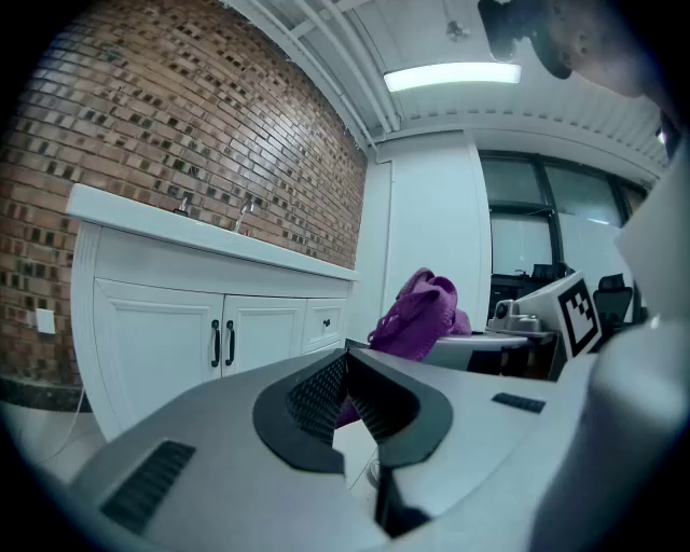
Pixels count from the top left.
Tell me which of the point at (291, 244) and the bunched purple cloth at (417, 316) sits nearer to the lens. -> bunched purple cloth at (417, 316)
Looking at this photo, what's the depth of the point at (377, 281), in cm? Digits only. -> 172.3
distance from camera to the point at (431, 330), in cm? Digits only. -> 10.0
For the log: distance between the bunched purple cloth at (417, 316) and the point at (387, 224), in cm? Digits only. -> 180.6
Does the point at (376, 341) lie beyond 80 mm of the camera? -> Yes.
